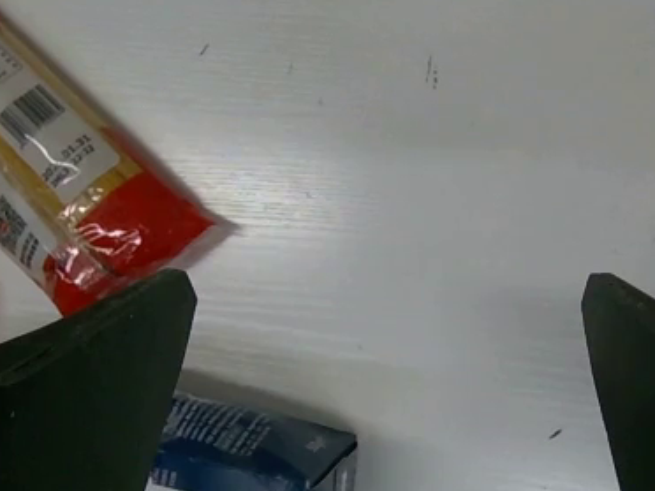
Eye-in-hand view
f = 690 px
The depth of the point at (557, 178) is 32 cm.
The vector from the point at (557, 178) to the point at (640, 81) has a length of 6 cm.
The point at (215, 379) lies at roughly 36 cm from the camera.
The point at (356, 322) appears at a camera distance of 34 cm.
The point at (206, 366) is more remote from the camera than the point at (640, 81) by 5 cm.
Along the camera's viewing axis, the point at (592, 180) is 32 cm out.
